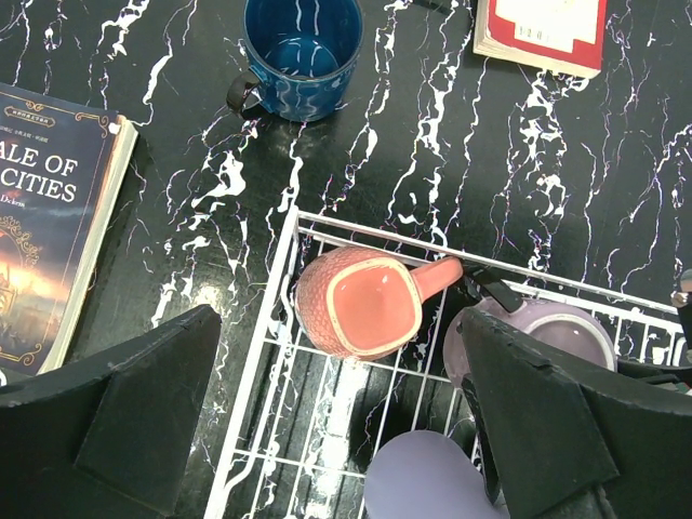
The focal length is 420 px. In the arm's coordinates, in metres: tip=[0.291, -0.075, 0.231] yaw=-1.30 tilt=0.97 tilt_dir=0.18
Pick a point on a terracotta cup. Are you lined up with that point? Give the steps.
Terracotta cup: pixel (359, 300)
Going straight down, the gripper lands at: (323, 313)
Gap right in the image ≈ 0.019 m
Gap up in the image ≈ 0.007 m
Image right, in the arm's axes = (cos(yaw), sin(yaw)) = (cos(-1.30), sin(-1.30)) = (0.267, -0.964)
Image up, in the arm's axes = (-sin(yaw), cos(yaw)) = (0.964, 0.267)
Move = gap right × image right + gap up × image up = 0.019 × (0.267, -0.964) + 0.007 × (0.964, 0.267) = (0.012, -0.016) m
Target = tip + move = (0.291, -0.075) + (0.012, -0.016) = (0.303, -0.091) m
Distance to move = √(0.012² + (-0.016)²) = 0.02000 m
Lined up (within 0.02 m)? 0.02000 ≥ 0.02, so no
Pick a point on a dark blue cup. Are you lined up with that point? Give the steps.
Dark blue cup: pixel (301, 42)
Going straight down, the gripper lands at: (323, 313)
Gap right in the image ≈ -0.014 m
Gap up in the image ≈ 0.233 m
Image right, in the arm's axes = (cos(yaw), sin(yaw)) = (cos(-1.30), sin(-1.30)) = (0.267, -0.964)
Image up, in the arm's axes = (-sin(yaw), cos(yaw)) = (0.964, 0.267)
Move = gap right × image right + gap up × image up = -0.014 × (0.267, -0.964) + 0.233 × (0.964, 0.267) = (0.221, 0.076) m
Target = tip + move = (0.291, -0.075) + (0.221, 0.076) = (0.512, 0.001) m
Distance to move = √(0.221² + 0.076²) = 0.234 m
Lined up (within 0.02 m)? 0.234 ≥ 0.02, so no
